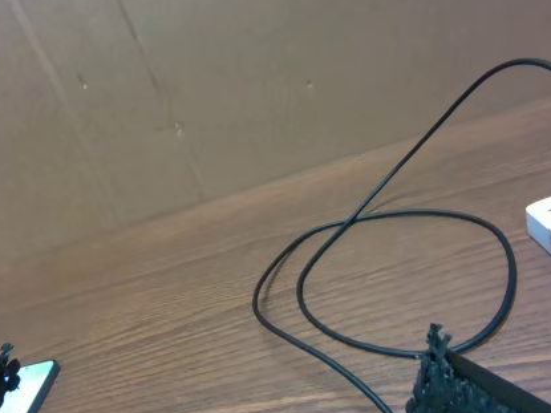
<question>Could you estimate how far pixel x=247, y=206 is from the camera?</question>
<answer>59.0 cm or so.</answer>
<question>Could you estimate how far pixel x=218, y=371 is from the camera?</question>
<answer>34.4 cm or so.</answer>
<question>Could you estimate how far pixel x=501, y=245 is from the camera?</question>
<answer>37.6 cm or so.</answer>
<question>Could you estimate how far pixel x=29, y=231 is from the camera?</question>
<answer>67.9 cm or so.</answer>
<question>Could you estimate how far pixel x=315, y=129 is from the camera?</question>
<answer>60.9 cm or so.</answer>
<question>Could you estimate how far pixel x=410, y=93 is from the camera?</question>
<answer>58.8 cm or so.</answer>
